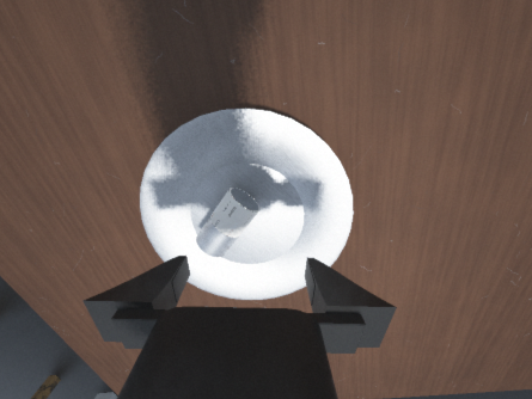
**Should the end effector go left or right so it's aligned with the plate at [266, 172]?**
Right

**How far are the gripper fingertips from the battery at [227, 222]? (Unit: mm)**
56mm

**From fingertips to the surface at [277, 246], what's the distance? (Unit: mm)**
99mm

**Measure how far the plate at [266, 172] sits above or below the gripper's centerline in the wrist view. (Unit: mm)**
Up: 38mm

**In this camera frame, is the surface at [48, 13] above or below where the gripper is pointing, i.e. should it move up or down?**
Up

